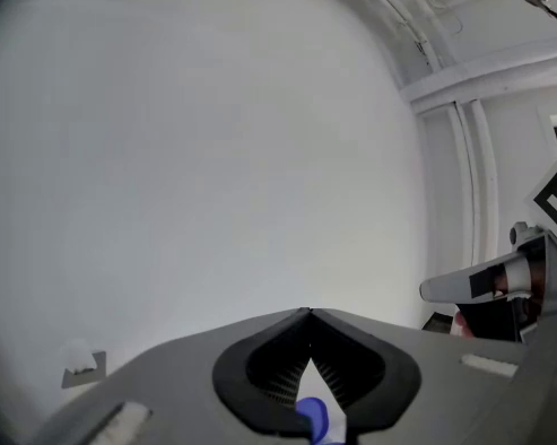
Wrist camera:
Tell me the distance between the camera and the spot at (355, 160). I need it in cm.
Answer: 62.2
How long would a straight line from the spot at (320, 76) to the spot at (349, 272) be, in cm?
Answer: 80.2
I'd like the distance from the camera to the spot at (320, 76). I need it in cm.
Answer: 55.8
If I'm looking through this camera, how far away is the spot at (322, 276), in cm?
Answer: 53.6
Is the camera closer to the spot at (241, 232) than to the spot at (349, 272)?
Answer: yes
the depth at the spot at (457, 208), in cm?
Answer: 89.1
